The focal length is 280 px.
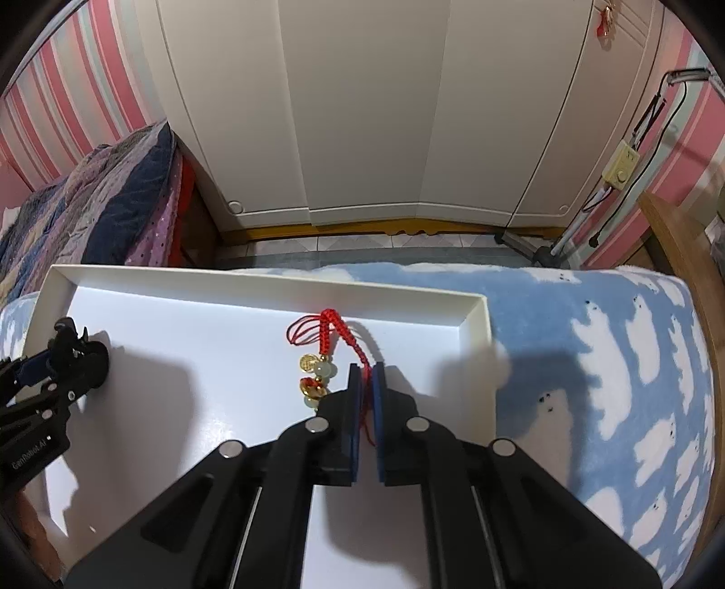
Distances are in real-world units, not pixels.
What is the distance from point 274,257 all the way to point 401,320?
104.6cm

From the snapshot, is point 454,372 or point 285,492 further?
point 454,372

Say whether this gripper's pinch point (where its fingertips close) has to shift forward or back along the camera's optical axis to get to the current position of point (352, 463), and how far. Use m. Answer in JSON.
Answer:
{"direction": "back", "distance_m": 0.060}

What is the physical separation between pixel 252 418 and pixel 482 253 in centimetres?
121.4

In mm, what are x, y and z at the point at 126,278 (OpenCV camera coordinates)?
(-154, -13, 132)

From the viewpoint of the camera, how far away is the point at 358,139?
0.74m

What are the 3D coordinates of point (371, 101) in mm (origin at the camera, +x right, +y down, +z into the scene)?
(24, -541, 630)

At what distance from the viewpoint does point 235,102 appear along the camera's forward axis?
0.58m

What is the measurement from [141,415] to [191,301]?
0.08 metres

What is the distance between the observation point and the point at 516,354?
0.14 meters

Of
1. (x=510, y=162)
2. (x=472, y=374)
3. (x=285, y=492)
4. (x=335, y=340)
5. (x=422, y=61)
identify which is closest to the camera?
(x=285, y=492)

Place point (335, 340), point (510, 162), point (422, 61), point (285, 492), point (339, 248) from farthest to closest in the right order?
point (339, 248), point (510, 162), point (422, 61), point (335, 340), point (285, 492)

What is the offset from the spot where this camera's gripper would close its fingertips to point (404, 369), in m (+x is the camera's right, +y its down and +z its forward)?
(0.020, 0.000, 0.008)

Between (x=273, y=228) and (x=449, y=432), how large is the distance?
43.55 inches

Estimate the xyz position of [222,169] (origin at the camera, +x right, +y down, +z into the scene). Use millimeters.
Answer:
(-473, -433, 783)

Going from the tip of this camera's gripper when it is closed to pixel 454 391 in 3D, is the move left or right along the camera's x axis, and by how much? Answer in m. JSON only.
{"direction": "right", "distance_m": 0.046}

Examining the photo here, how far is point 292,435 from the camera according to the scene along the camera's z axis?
7.3 cm

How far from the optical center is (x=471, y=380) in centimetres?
12.2

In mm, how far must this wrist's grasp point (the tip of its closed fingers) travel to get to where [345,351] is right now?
18

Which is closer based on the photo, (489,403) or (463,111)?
(489,403)

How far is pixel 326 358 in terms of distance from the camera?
0.14 meters

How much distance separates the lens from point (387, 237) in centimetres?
116.5

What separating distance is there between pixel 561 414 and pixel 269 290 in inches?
6.99

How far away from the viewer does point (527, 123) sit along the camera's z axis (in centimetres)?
63.8

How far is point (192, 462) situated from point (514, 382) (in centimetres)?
18.2

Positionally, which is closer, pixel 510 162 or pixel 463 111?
pixel 463 111

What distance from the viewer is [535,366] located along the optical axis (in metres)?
0.14
